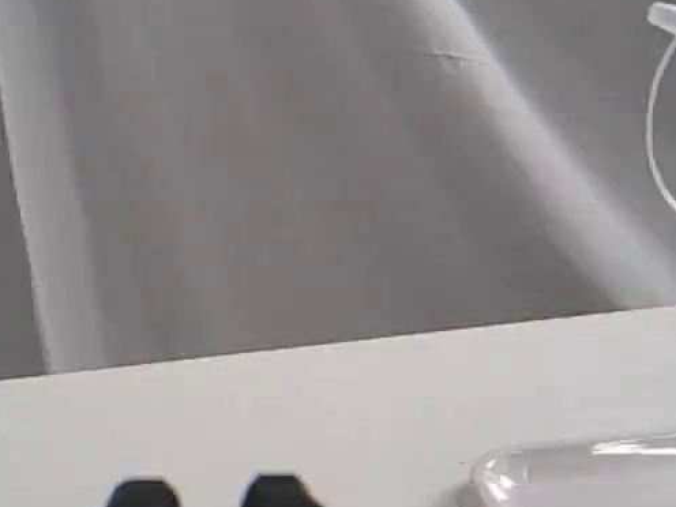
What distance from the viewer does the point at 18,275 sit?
101.6 cm

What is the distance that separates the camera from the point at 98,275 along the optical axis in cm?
103.1

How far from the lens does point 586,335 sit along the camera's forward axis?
0.668 m

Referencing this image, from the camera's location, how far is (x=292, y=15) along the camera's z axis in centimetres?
103.6

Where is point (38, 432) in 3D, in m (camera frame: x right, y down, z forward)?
(-0.143, 0.086, 0.576)

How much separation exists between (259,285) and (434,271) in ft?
0.509

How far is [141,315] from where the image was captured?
1042 millimetres

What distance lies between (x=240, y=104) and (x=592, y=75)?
1.010ft

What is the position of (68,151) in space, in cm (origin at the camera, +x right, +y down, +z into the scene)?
(-22.6, -8.6, 101.5)

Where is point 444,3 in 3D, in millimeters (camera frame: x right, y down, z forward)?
(88, -209, 1049)

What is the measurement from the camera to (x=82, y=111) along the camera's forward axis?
39.86 inches

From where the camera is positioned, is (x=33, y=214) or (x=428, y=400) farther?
(x=33, y=214)

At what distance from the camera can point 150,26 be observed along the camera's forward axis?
101.5 cm

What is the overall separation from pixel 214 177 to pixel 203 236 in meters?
0.051

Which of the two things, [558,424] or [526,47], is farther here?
[526,47]

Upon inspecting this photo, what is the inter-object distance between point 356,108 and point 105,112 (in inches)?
8.44

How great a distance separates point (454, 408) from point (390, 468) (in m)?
0.066

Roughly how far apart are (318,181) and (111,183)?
17.9 centimetres

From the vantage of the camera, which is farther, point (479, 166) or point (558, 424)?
point (479, 166)

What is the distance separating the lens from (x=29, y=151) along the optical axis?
0.998 meters

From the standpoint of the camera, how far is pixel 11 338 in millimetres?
1030
